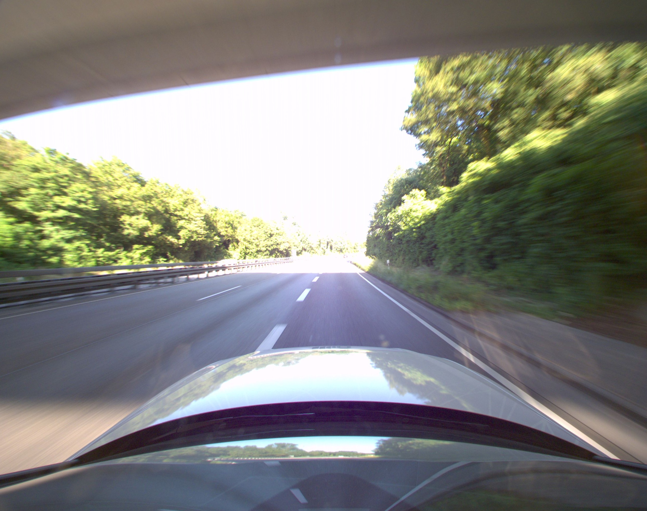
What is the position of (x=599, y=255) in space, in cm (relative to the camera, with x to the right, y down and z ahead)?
(659, 2, 586)

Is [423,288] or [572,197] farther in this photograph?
[423,288]

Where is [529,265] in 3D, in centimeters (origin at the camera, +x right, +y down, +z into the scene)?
(610, 33, 733)

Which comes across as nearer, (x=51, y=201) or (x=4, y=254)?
(x=4, y=254)

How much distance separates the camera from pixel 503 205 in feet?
28.4

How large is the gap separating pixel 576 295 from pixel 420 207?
12.4 meters

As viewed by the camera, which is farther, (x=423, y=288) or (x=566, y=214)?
(x=423, y=288)

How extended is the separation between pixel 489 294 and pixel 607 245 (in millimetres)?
2924

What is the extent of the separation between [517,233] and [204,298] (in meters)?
11.1

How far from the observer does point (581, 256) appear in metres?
5.89

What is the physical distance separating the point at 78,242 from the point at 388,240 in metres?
34.3

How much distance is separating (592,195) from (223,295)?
11647 mm

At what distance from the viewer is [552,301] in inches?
236

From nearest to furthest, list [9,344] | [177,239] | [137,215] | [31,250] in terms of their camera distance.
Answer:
1. [9,344]
2. [31,250]
3. [137,215]
4. [177,239]

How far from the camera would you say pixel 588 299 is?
5426 mm

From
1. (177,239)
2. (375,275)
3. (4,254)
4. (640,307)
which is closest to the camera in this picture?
(640,307)

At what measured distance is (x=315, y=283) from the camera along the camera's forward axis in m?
13.1

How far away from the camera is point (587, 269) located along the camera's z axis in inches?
223

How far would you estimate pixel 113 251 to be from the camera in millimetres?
31298

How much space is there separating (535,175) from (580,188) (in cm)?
225

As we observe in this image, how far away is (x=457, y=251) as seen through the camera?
11731 millimetres

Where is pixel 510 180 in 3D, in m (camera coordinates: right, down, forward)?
(6.85, -2.74, 9.09)

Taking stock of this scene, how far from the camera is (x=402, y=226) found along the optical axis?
21.5m
